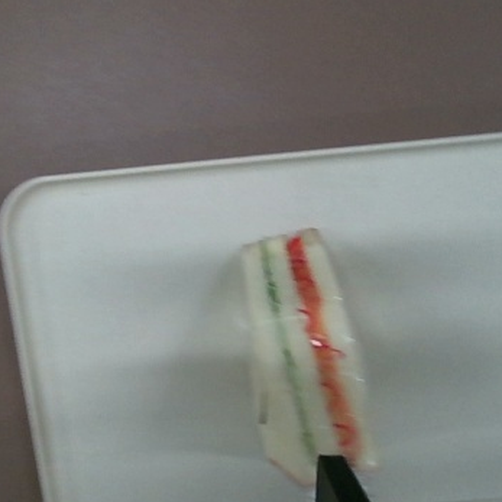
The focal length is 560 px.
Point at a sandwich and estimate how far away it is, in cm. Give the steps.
Pixel: (305, 356)
Edge pixels: (250, 364), (359, 351)
Apparent span = √((359 - 250)² + (364 - 351)²) = 110 px
Actual span ≈ 6.2 cm
Distance = focal length · actual span / apparent span = 560 · 6.2 / 110 = 31.6 cm
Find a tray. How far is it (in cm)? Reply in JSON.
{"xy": [123, 363], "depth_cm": 37.0}
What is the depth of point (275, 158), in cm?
33.8
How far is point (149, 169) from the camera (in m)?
0.340
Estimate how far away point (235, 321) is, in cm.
36.3
